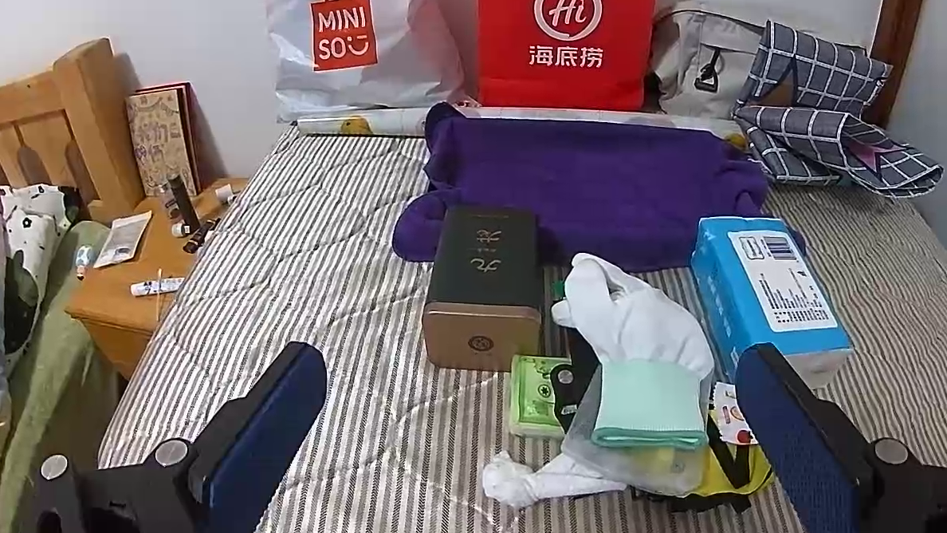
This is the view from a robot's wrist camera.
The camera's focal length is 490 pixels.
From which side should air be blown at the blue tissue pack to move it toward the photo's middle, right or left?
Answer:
right
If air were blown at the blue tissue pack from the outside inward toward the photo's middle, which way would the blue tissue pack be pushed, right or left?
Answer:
left
